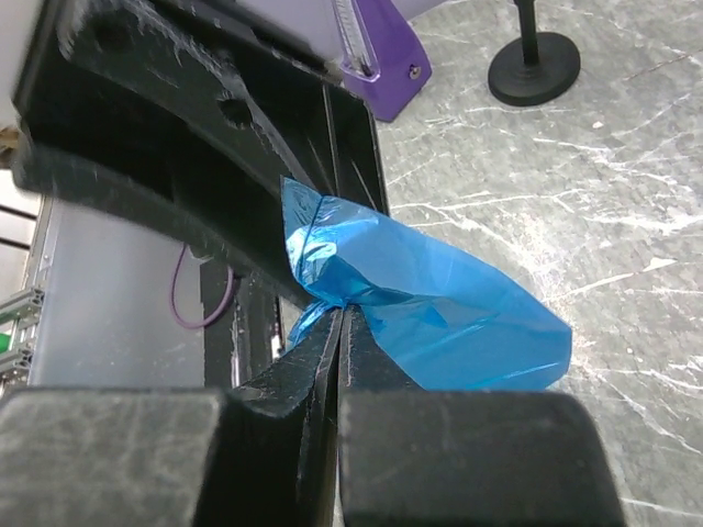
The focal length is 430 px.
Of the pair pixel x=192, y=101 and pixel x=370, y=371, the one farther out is pixel x=192, y=101.
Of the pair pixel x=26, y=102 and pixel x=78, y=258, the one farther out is pixel x=78, y=258.
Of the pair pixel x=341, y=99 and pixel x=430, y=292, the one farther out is pixel x=341, y=99.
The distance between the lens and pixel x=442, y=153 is 56.4 cm.
